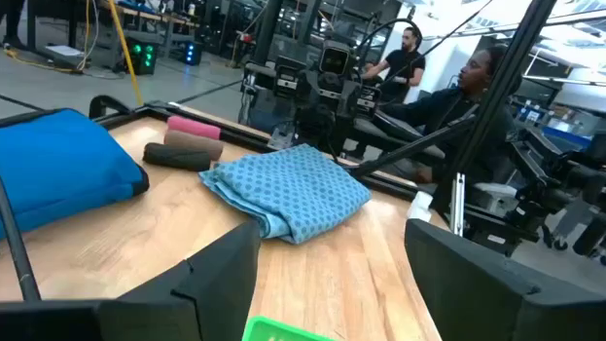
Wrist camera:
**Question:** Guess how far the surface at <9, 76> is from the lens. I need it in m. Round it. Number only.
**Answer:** 2.94

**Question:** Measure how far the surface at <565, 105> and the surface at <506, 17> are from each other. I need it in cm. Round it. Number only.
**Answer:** 147

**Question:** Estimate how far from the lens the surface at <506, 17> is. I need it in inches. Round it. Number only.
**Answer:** 173

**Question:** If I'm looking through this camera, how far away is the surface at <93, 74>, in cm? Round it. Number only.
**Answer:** 385

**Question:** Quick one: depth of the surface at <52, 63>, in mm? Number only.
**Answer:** 3617

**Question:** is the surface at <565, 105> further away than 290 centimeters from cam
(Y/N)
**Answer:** Y.

